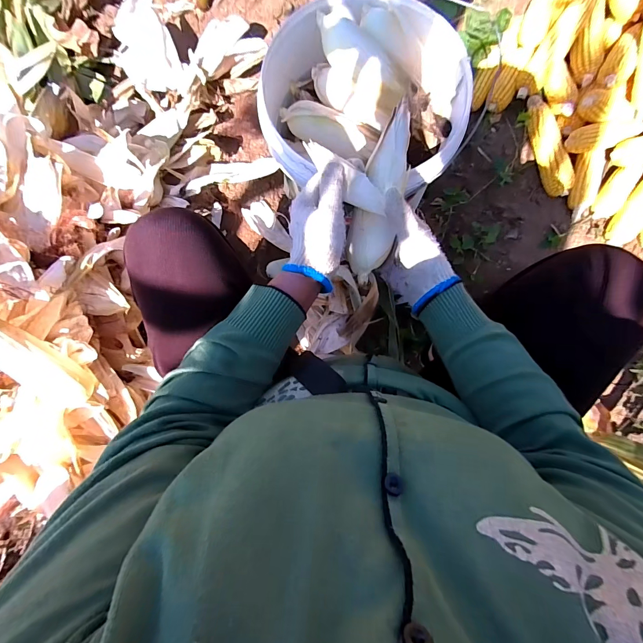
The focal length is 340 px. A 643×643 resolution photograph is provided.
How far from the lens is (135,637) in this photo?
0.130 metres

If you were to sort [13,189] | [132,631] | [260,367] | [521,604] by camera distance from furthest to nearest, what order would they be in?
[13,189] → [260,367] → [521,604] → [132,631]

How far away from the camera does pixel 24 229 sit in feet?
1.743

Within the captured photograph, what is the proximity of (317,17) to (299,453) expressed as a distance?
61.3 cm

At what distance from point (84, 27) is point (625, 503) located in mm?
1219

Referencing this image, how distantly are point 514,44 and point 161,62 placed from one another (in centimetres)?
77.3

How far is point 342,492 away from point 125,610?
11.1cm

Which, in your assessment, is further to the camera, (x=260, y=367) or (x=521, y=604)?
(x=260, y=367)

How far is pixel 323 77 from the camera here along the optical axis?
0.539 metres

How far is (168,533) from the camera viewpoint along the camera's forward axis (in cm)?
16.7

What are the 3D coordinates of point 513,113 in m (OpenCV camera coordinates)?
(0.424, -0.460, 0.739)

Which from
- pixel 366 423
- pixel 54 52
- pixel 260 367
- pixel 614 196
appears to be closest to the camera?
pixel 366 423

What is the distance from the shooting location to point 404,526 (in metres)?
0.187

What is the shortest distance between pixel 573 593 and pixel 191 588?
173mm

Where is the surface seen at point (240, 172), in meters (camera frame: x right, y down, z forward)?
(-0.187, -0.343, 0.772)

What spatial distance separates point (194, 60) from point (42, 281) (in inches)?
21.37

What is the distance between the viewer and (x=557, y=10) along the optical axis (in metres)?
0.705

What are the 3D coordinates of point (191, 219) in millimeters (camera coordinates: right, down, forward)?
(-137, -107, 354)

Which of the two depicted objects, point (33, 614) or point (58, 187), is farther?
point (58, 187)

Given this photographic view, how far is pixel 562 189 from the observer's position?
27.51 inches

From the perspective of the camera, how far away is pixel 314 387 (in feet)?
1.088

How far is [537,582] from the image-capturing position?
16.1 cm

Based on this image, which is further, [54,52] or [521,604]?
[54,52]
